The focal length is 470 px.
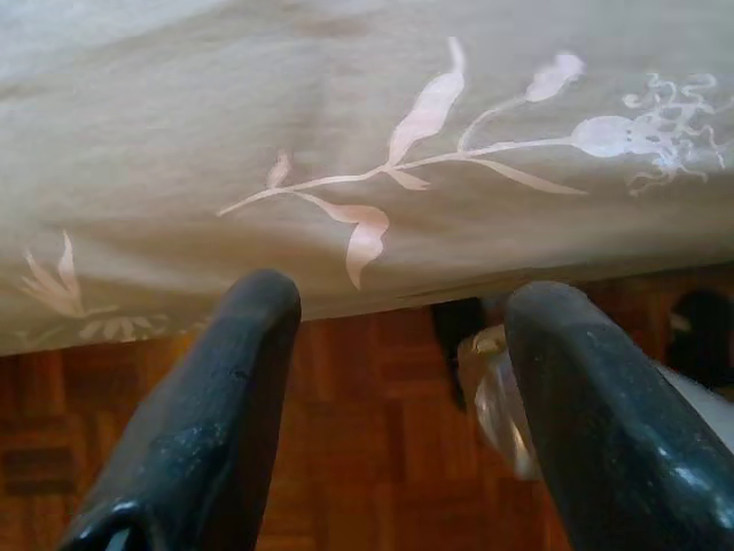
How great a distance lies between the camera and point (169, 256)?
25.7 centimetres

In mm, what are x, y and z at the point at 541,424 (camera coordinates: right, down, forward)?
(33, 29, 87)

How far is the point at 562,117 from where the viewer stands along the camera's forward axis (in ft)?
0.695

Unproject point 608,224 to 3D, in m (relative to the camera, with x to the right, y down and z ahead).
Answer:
(0.123, -0.025, 0.231)

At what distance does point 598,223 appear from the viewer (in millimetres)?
231

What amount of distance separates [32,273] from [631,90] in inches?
13.12

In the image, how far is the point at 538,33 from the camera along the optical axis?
0.210 meters

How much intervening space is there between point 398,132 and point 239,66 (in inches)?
3.37

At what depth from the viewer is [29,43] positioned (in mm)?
242

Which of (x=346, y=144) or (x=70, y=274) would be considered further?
(x=70, y=274)

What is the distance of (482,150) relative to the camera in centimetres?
21.9

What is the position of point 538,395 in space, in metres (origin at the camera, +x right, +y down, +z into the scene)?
(0.033, 0.023, 0.088)

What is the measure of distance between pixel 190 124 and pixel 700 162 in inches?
9.69

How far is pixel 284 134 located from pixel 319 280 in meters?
0.082

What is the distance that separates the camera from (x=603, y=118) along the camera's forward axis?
0.210 meters

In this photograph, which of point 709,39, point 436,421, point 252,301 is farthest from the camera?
point 436,421

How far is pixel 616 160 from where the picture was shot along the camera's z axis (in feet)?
0.705

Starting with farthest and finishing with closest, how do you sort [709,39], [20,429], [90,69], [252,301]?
1. [20,429]
2. [90,69]
3. [709,39]
4. [252,301]

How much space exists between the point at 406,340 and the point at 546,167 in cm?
48.1

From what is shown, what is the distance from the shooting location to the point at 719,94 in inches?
8.05

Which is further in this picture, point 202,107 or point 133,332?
point 133,332

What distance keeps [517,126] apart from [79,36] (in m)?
0.227

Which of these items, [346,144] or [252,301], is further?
[346,144]
